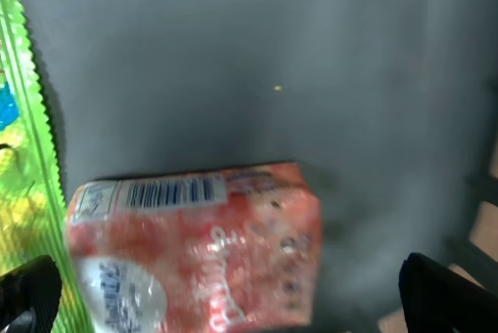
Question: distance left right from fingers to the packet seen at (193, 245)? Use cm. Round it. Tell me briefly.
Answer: From here, 1 centimeter left.

